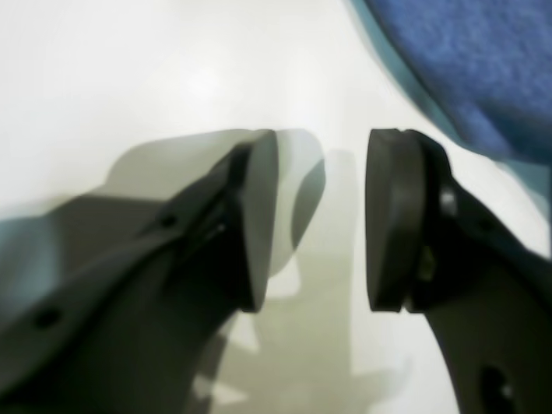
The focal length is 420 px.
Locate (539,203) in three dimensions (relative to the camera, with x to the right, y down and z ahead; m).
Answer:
(0.133, -0.001, 0.197)

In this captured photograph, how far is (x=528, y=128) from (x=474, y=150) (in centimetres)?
2.3

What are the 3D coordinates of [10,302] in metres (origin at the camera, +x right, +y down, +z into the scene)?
(-0.061, 0.022, 0.109)

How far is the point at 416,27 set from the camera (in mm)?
133

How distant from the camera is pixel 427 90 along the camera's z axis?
0.492ft

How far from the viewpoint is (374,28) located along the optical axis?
0.442 ft

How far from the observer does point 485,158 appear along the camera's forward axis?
0.559 feet

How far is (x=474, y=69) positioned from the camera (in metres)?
0.142

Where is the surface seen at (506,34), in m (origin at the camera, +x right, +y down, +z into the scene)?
(0.085, -0.064, 0.142)

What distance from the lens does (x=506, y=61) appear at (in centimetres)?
14.4

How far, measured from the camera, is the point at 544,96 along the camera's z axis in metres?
0.150

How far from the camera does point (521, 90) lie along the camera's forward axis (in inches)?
5.83

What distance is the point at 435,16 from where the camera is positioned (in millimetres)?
134
